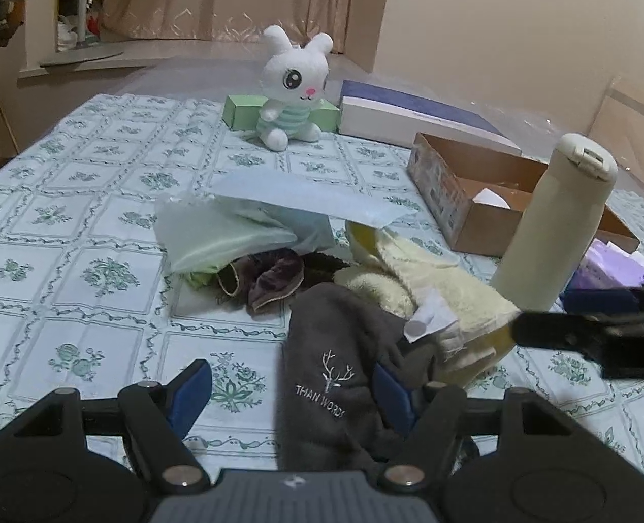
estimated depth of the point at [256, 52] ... 59 inches
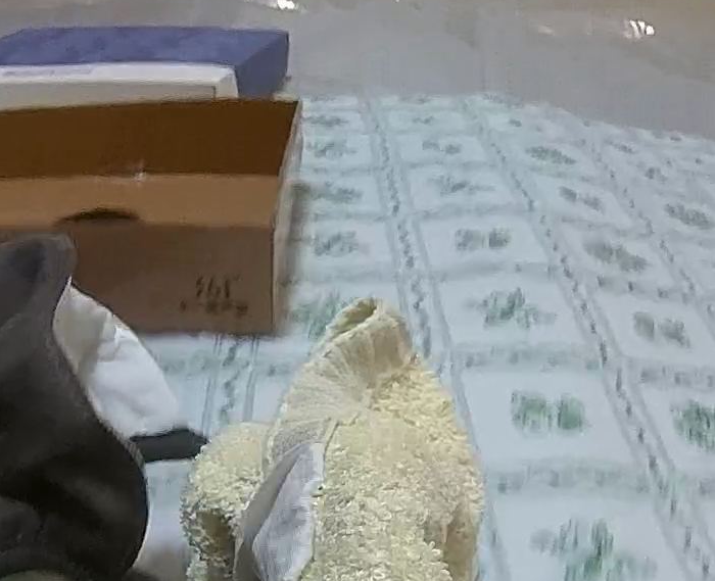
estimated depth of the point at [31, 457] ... 6 inches
